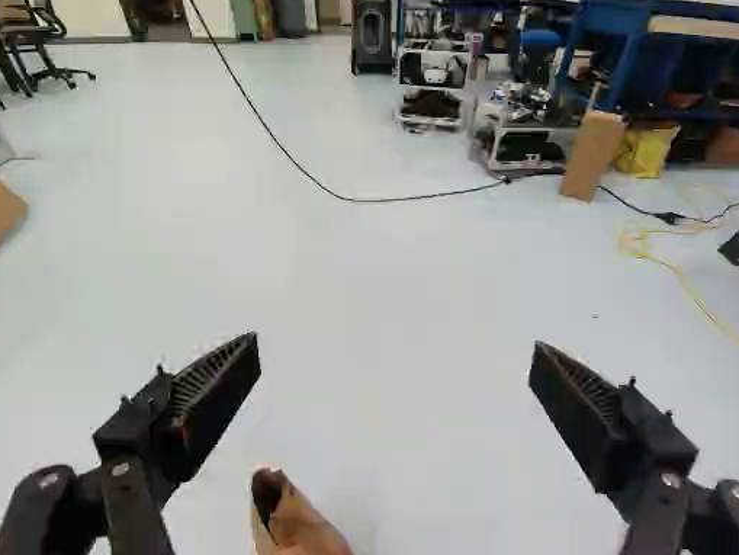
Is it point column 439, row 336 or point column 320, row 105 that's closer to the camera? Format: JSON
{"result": "point column 439, row 336"}
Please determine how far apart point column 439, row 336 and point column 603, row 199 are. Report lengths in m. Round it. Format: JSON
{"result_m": 1.5}
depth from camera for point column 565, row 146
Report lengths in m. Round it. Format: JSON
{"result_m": 2.3}
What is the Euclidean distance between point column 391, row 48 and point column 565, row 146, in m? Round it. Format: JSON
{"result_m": 2.6}
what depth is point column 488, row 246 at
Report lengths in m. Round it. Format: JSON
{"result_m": 1.6}
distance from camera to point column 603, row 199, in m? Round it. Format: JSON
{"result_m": 1.9}
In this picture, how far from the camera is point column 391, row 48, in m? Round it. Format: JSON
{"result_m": 3.9}
